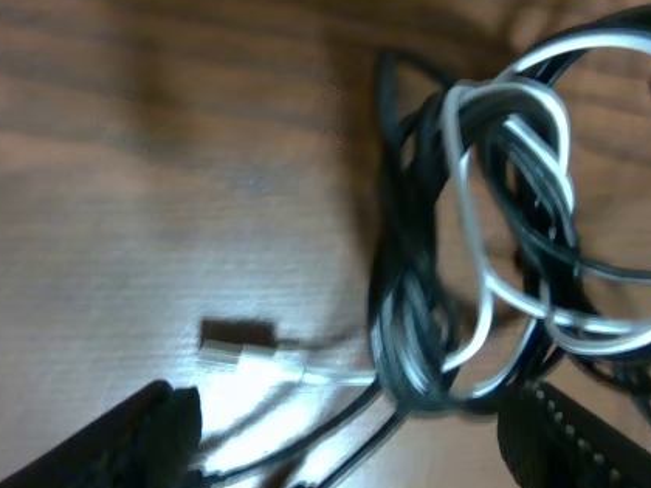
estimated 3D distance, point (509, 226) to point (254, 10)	4.4 inches
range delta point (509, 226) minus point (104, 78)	1.4 inches
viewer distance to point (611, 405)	8.3 inches
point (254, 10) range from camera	5.7 inches
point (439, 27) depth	6.1 inches
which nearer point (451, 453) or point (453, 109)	point (453, 109)
